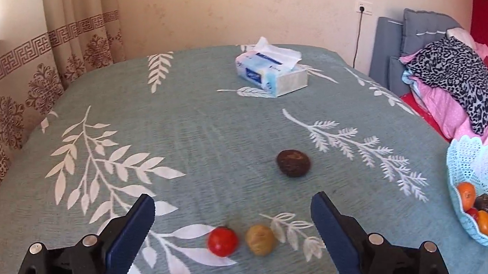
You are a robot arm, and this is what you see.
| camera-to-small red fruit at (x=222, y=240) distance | 16.9 cm. |
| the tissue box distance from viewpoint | 39.2 cm. |
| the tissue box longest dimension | 15.0 cm. |
